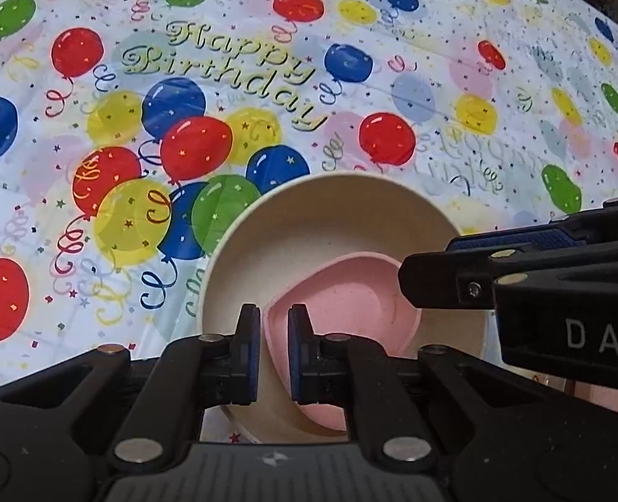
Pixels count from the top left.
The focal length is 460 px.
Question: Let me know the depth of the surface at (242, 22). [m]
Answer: Looks like 0.33m.

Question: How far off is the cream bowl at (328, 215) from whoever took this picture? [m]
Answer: I'd say 0.18m.

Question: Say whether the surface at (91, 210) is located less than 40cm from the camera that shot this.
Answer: yes

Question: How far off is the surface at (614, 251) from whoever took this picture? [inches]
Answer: 3in from the camera.

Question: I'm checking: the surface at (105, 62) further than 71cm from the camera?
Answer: no

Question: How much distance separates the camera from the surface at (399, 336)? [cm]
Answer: Maybe 19cm.

